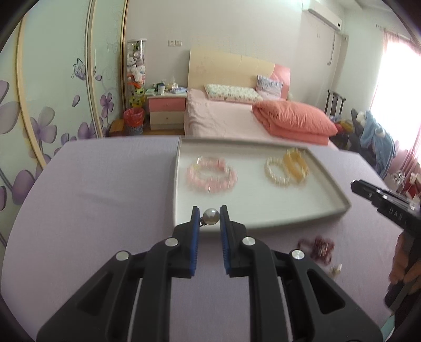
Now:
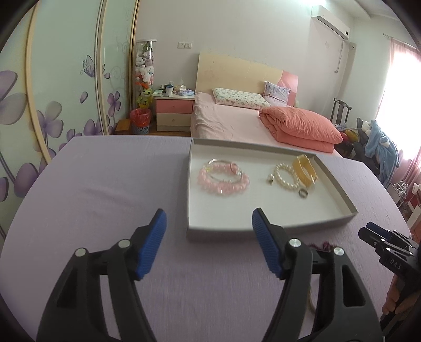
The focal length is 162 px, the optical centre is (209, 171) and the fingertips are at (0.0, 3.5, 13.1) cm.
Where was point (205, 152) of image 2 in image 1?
[193, 150]
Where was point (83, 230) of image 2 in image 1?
[78, 232]
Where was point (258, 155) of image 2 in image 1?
[247, 150]
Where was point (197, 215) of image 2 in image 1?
[185, 214]
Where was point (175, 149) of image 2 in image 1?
[164, 149]
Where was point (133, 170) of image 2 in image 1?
[121, 172]
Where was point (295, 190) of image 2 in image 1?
[286, 185]
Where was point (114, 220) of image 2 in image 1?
[106, 221]
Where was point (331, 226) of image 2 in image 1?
[324, 220]
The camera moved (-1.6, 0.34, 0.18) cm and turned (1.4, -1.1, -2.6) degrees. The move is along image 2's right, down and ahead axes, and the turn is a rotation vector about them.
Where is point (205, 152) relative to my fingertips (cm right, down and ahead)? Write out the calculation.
Same point in image 1: (193, 150)
Lens distortion: small
Corrected for the turn = (193, 150) rotated by (-1.4, 1.1, 2.6) degrees = (197, 153)
Disparity in x = 197 − 205 = -8 px, too small to triangulate
Estimated depth ≈ 33.5 cm
Right of the camera ≈ -0.9 cm
Down from the camera ≈ -4.1 cm
From the fingertips = (right, down, depth) − fingertips = (-0.9, -4.1, 33.5) − (0.0, 3.5, 13.1) = (-0.9, -7.6, 20.4) cm
Between the fingers? no
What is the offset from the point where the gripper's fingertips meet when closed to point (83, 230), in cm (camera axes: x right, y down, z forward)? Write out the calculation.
Same point in image 1: (78, 232)
Lens distortion: too large to triangulate
Estimated depth ≈ 16.6 cm
Right of the camera ≈ -18.1 cm
Down from the camera ≈ 8.3 cm
From the fingertips = (right, down, depth) − fingertips = (-18.1, 8.3, 16.6) − (0.0, 3.5, 13.1) = (-18.1, 4.8, 3.5) cm
Between the fingers? no
